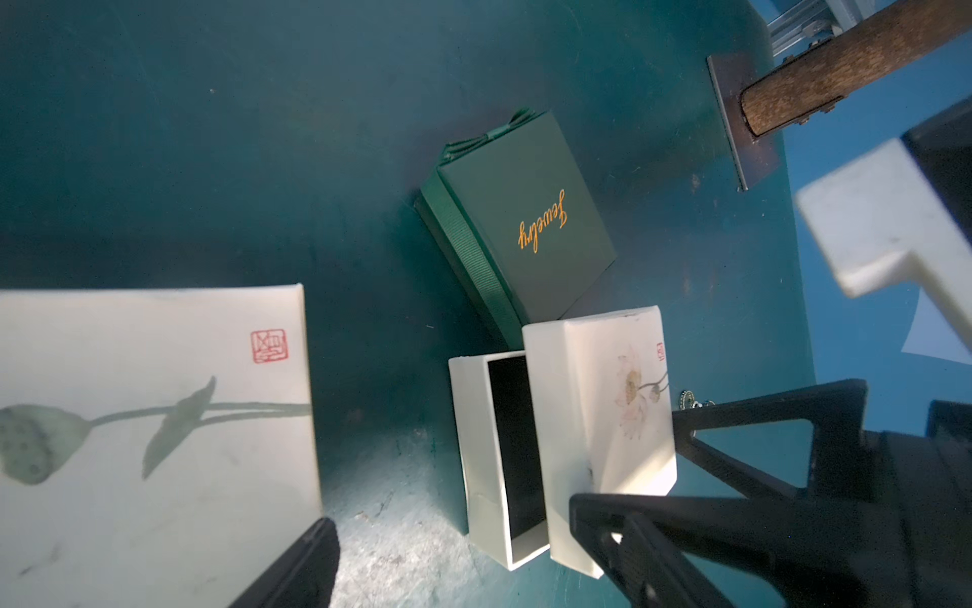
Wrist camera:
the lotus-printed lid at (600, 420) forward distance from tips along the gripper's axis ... 36 millimetres
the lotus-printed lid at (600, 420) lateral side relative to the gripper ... right
